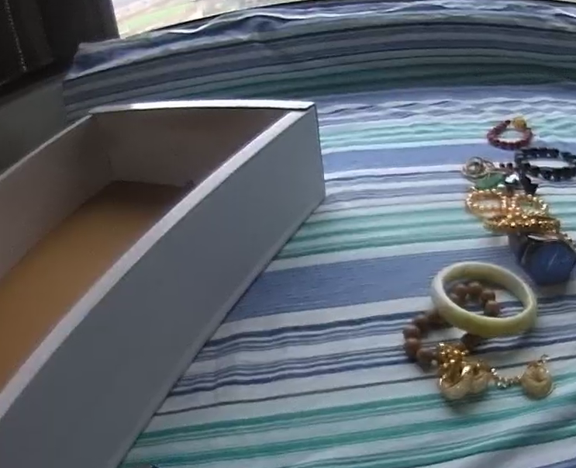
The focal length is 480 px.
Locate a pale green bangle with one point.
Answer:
[483, 307]

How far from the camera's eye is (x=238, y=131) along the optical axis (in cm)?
46.2

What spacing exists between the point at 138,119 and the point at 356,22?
1.221 feet

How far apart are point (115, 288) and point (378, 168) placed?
13.13 inches

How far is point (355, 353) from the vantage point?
310 millimetres

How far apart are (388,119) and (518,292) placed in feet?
1.17

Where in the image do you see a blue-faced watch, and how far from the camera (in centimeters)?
(549,261), 32.2 centimeters

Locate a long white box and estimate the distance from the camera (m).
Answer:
[103, 317], 0.251 m

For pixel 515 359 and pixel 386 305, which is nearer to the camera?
pixel 515 359

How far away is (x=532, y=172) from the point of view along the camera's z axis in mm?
464

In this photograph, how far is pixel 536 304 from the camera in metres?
0.31

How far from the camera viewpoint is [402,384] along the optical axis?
28.3cm

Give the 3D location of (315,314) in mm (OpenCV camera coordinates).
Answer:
(20, 59, 346)

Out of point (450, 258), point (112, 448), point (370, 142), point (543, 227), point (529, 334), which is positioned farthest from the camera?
point (370, 142)

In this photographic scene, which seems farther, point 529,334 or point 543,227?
point 543,227

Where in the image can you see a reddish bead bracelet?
(508, 133)

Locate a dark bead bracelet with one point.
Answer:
[546, 164]

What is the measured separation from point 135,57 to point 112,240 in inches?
15.60

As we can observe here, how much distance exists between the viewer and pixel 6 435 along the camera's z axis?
19.3 centimetres

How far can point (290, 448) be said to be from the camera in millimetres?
259

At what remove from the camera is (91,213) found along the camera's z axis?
21.35 inches

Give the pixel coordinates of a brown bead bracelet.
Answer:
(426, 323)

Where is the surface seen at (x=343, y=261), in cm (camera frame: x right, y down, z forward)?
(4.6, 2.3, 39.1)
